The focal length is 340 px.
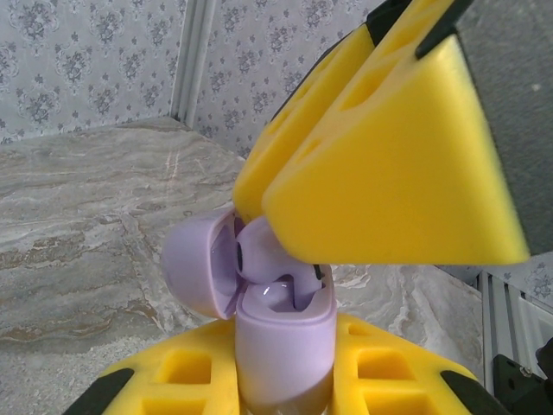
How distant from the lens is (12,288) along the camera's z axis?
1.034 ft

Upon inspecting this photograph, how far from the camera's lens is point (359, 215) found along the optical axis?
0.054 meters

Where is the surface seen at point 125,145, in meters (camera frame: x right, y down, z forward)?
(-0.273, -0.110, 0.593)

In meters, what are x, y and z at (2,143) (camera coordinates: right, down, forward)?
(-0.428, -0.100, 0.515)

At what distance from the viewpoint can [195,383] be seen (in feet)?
0.193

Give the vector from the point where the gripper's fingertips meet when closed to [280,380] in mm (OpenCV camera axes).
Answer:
(-1, -3, -30)

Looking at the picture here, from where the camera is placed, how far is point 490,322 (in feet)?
1.656

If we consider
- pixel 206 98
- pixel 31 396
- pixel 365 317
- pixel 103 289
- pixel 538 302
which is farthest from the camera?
pixel 206 98

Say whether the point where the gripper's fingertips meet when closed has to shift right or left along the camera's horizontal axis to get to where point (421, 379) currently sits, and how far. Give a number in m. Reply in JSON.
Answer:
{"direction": "right", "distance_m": 0.025}

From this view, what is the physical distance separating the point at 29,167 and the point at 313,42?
0.511m

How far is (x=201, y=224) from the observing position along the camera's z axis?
0.228ft

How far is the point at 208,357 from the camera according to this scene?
0.226 feet

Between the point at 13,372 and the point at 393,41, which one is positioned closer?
the point at 393,41

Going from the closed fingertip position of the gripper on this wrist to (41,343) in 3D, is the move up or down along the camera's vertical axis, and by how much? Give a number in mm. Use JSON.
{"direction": "down", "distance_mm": 80}

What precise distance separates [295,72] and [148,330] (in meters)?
0.542

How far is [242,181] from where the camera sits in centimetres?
8.3

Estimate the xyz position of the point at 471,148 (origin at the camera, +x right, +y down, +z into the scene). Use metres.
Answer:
(0.025, -0.008, 0.044)

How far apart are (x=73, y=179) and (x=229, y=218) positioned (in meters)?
0.485

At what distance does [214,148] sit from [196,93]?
0.187m

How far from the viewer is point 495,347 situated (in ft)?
1.515

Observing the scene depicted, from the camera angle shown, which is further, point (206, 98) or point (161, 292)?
point (206, 98)

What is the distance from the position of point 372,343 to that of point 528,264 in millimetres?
666

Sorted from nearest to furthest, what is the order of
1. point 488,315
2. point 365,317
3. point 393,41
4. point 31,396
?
point 393,41
point 31,396
point 365,317
point 488,315

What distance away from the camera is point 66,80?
55.6 cm

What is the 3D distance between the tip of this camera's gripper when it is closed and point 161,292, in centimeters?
30.7

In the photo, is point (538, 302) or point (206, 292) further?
point (538, 302)

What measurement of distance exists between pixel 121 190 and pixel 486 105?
1.684 feet
